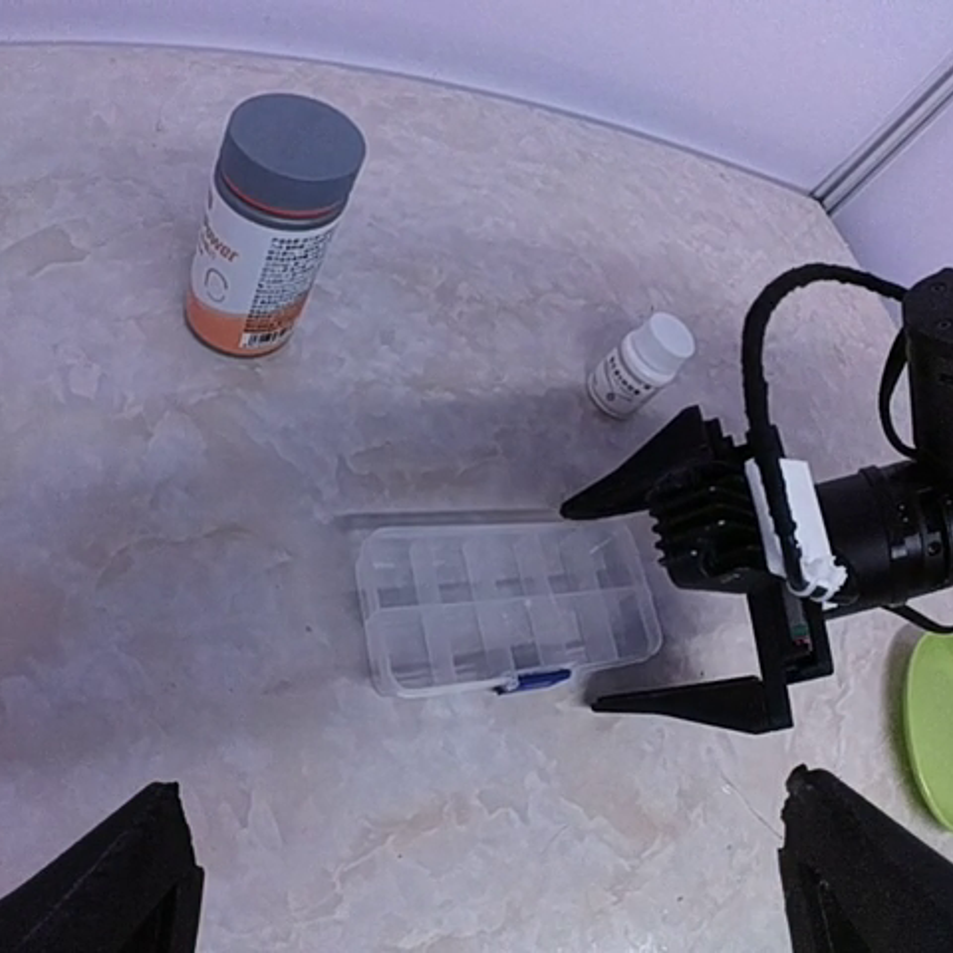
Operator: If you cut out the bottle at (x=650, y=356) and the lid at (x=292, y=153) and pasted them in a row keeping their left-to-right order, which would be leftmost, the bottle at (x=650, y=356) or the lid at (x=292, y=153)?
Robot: The lid.
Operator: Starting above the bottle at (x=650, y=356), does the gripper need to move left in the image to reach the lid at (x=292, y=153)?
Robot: Yes.
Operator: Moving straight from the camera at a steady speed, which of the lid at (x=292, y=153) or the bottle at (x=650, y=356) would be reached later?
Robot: The bottle.
